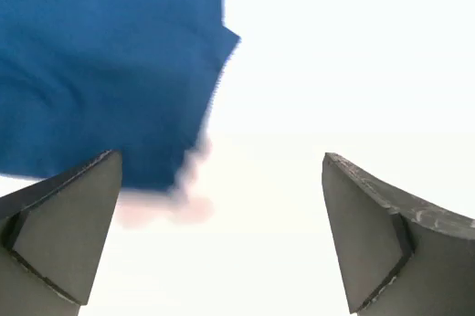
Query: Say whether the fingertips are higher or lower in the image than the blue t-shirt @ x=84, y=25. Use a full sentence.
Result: In the image, the fingertips appear lower than the blue t-shirt @ x=84, y=25.
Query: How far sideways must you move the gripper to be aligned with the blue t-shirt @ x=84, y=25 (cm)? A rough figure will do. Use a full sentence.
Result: To line the gripper up with the blue t-shirt @ x=84, y=25, it needs to move 7 centimetres left.
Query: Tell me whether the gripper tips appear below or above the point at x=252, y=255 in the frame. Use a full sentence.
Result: The gripper tips appear above the point at x=252, y=255 in the frame.
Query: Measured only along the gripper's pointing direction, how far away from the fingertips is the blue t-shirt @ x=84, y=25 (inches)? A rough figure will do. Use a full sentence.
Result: To be level with the blue t-shirt @ x=84, y=25, the gripper must still advance 2 inches.
